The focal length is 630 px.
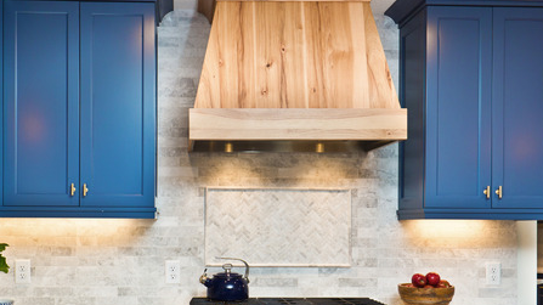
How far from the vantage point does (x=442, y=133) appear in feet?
10.4

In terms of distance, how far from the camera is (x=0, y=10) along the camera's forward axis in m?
2.89

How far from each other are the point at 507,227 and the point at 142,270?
6.59ft

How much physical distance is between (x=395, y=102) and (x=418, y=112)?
0.26 meters

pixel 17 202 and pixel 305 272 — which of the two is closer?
pixel 17 202

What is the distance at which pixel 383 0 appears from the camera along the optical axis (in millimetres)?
3312

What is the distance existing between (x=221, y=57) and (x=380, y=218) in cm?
125

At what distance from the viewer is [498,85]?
127 inches

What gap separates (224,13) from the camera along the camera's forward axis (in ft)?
9.80

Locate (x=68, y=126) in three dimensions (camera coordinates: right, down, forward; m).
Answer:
(-0.95, -0.12, 2.89)

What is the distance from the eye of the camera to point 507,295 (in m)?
3.56

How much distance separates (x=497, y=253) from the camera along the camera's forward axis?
357 centimetres

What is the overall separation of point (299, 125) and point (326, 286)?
103 cm

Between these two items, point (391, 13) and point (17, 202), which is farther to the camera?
point (391, 13)

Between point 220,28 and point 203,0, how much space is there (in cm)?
31

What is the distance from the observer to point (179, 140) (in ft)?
10.9

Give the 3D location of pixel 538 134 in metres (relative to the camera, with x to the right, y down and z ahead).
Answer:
(1.30, -0.09, 3.24)

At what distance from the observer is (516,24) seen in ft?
10.7

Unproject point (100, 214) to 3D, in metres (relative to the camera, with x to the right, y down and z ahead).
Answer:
(-0.81, 0.29, 2.90)

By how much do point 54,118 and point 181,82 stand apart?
740 millimetres
